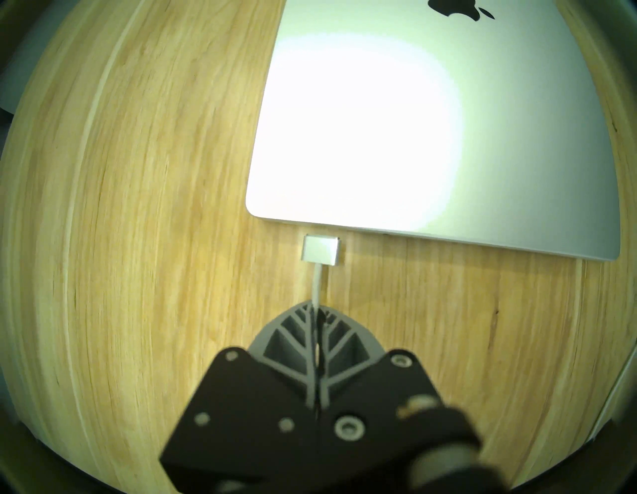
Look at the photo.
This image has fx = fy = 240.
Query: In this image, is the flat silver-white connector located at 321,250 over 51 millimeters away from the camera?
Result: yes
Query: How far off is the silver MacBook located at 396,121 from whoever took this picture?
Result: about 116 millimeters
Query: Pixel 319,148 is how far from the camera?
Result: about 120 millimeters
Query: i need the depth for pixel 304,10
Result: about 129 millimeters
Query: Pixel 546,181 — depth?
Result: about 104 millimeters
Query: What's the distance to pixel 512,285 from the camera position?
Result: about 118 millimeters
Query: I'd like the distance from the camera to pixel 479,24.
Result: about 113 millimeters
Query: How much distance separates the camera from pixel 231,266?
Result: about 140 millimeters
